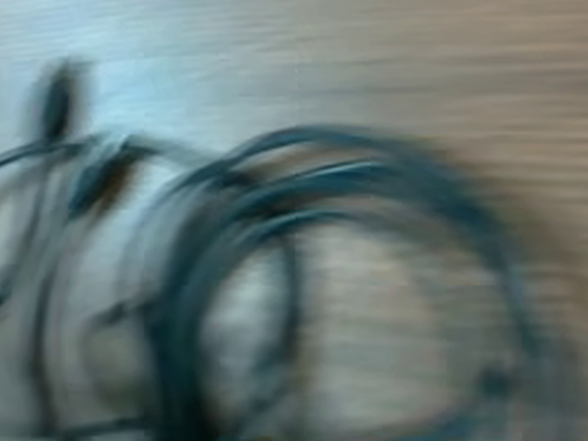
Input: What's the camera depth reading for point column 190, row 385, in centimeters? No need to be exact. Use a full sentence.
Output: The range from the camera to point column 190, row 385 is 21cm.
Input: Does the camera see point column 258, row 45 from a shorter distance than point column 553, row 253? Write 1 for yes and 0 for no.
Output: 0
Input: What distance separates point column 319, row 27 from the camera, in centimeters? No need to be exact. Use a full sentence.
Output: The z-distance from the camera to point column 319, row 27 is 20cm.
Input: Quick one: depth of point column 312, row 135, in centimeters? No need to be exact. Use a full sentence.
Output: Measured from the camera, point column 312, row 135 is 20cm away.
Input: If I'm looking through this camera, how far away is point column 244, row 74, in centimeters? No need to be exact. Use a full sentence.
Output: The distance from the camera to point column 244, row 74 is 21cm.
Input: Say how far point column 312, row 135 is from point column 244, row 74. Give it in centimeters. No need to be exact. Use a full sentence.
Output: A string stretched from point column 312, row 135 to point column 244, row 74 would measure 3cm.
